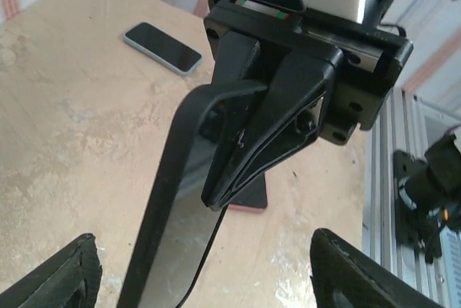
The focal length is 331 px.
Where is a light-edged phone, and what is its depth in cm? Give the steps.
Pixel: (161, 47)
Endpoints: (130, 29), (194, 68)
Apparent size = √((194 − 130)² + (68 − 29)²) = 75 px
Actual size ≈ 15.2 cm
Distance = focal length × actual size / apparent size = 331 × 15.2 / 75 = 67.1 cm
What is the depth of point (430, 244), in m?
0.506
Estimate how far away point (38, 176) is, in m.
0.437
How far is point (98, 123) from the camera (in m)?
0.511
